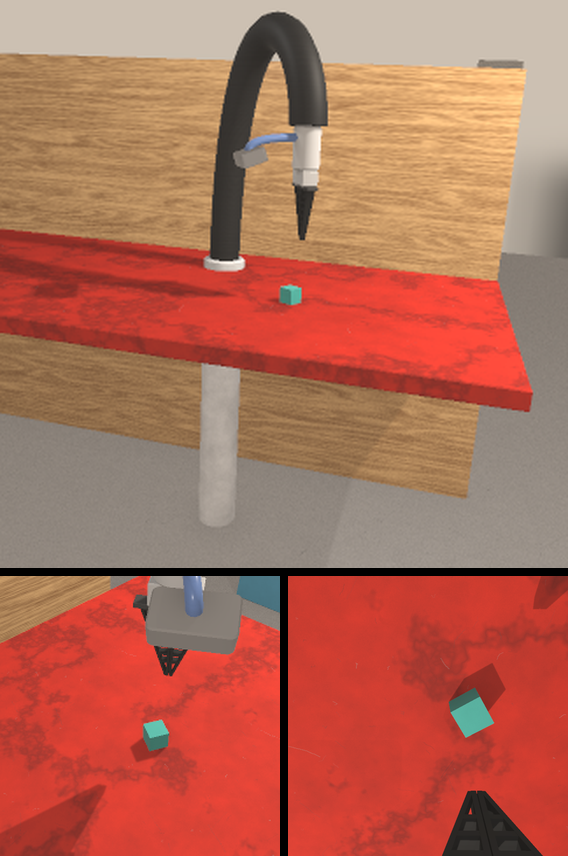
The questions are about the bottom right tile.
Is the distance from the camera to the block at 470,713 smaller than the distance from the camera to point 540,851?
Yes

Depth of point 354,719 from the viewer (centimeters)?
I'd say 27.1 cm.

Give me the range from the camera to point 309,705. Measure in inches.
10.5 in.

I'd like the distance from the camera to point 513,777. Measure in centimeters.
29.3 cm from the camera.

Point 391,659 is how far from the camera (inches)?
Around 9.8 in.

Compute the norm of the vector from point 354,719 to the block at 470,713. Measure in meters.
0.114 m

